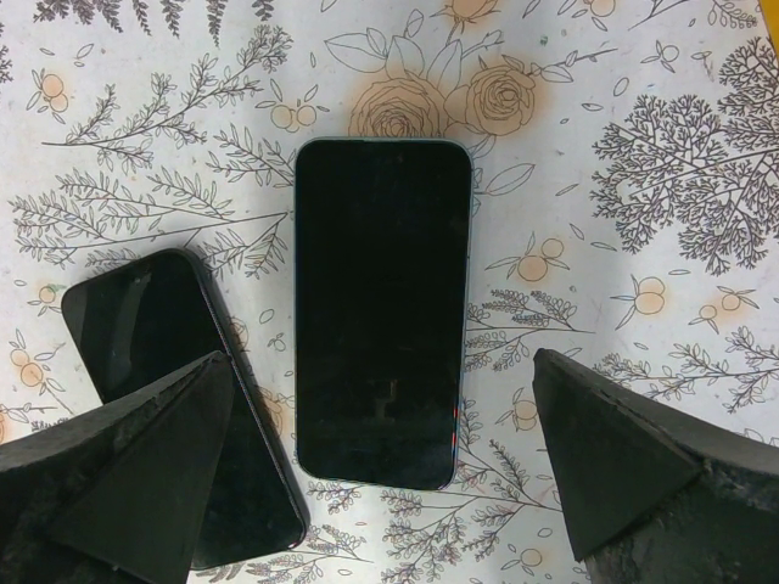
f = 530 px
The approach-axis offset between the TCP and the phone at column 381, row 189 is 8.3 centimeters.
